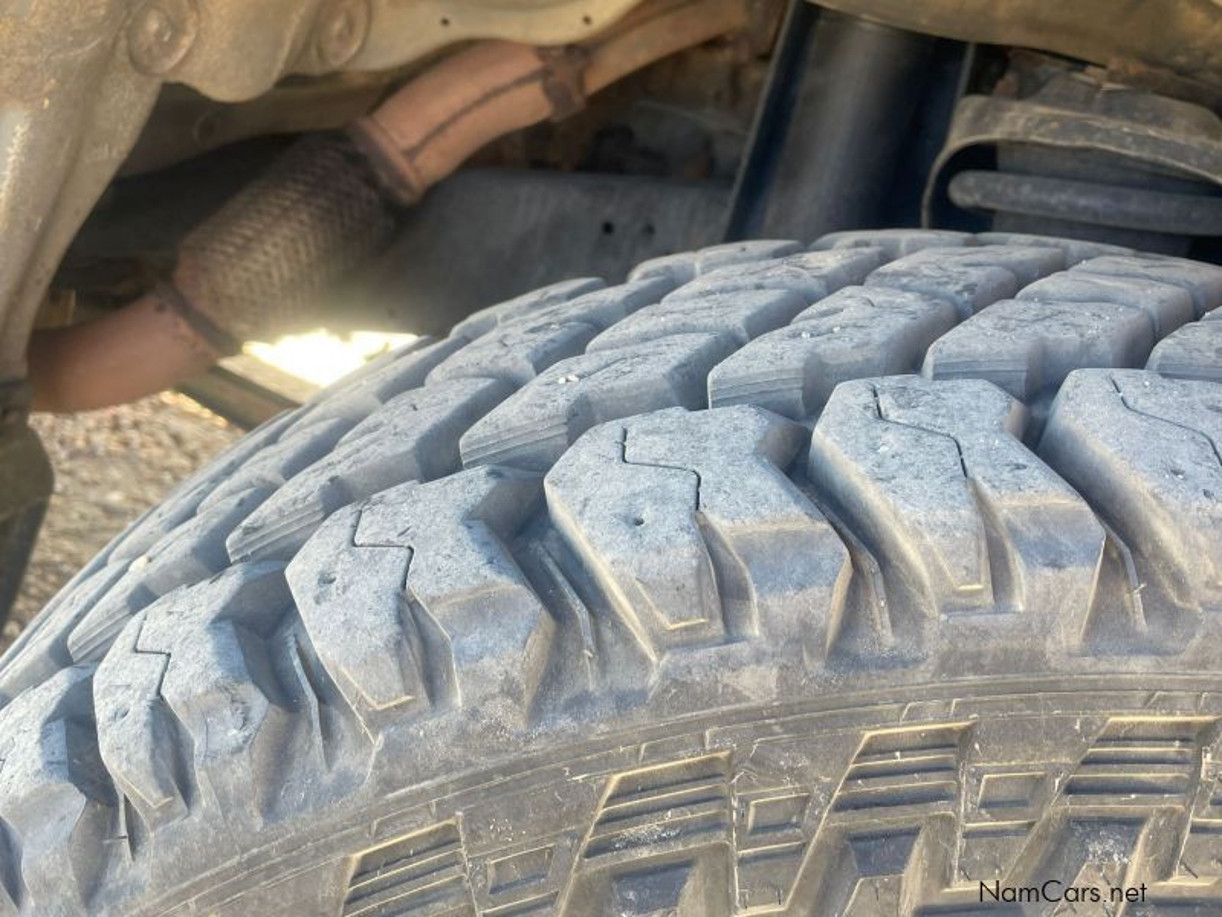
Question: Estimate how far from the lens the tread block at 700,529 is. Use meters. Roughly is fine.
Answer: Close to 0.37m.

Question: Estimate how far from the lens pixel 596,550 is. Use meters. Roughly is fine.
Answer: Close to 0.37m.

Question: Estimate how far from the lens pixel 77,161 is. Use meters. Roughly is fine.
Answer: Close to 0.46m.

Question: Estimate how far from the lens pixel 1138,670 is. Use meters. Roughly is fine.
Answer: Close to 0.36m.

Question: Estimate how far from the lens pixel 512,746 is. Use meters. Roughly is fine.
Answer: Close to 0.37m.

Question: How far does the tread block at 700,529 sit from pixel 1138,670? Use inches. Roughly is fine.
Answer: That's roughly 3in.

